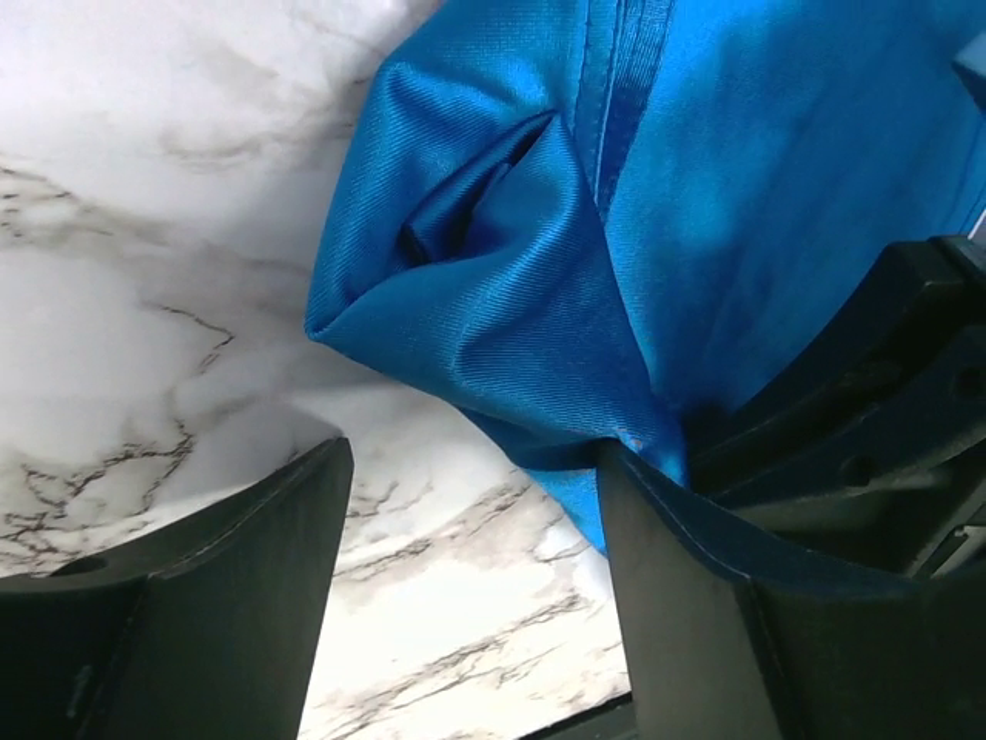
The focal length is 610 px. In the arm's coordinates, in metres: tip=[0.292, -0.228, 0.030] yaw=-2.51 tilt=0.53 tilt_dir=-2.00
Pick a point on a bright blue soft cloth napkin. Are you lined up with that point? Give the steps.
Bright blue soft cloth napkin: at (549, 230)
Where the gripper would land: (444, 415)
Gap right in the picture ≈ 0.014 m
Gap up in the picture ≈ 0.058 m
Picture right, in the arm's axes = (cos(yaw), sin(yaw)) = (cos(-2.51), sin(-2.51)) = (-0.807, -0.590)
Picture up, in the arm's axes = (-sin(yaw), cos(yaw)) = (0.590, -0.807)
Move = gap right × picture right + gap up × picture up = 0.014 × (-0.807, -0.590) + 0.058 × (0.590, -0.807) = (0.023, -0.055) m
New position = tip + move = (0.292, -0.228) + (0.023, -0.055) = (0.315, -0.283) m
Distance to move = √(0.023² + (-0.055)²) = 0.060 m
Lined up (within 0.02 m)? 0.060 ≥ 0.02, so no
